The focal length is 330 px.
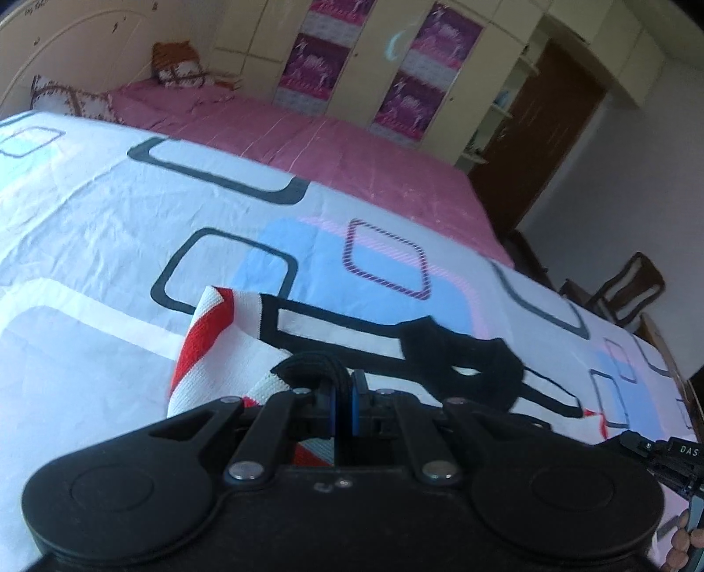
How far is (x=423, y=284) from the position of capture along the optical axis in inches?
14.02

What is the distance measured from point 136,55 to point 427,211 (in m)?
1.459

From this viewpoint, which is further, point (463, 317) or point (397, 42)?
point (397, 42)

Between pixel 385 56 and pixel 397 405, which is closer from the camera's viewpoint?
pixel 397 405

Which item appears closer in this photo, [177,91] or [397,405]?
[397,405]

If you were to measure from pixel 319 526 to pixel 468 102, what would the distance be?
8.254 ft

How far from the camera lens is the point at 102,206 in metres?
0.241

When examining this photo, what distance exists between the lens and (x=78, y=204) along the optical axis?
229 millimetres

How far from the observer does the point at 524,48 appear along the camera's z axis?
1.548 m

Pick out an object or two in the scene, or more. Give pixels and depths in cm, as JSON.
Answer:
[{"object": "striped shirt", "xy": [247, 334], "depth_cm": 21.2}, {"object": "patterned bedsheet", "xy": [88, 229], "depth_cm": 21.7}]

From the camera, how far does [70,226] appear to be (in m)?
0.210

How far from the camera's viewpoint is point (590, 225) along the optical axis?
215.2 cm

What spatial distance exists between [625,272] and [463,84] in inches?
69.05

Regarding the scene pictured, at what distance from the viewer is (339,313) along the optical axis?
0.902 ft

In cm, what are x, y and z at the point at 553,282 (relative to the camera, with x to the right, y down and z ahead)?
(184.3, -14.9, 246.8)

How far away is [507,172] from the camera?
104.95 inches

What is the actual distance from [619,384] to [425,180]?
46.81 inches

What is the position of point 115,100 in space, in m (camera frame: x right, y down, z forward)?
(-0.887, -0.770, 0.853)
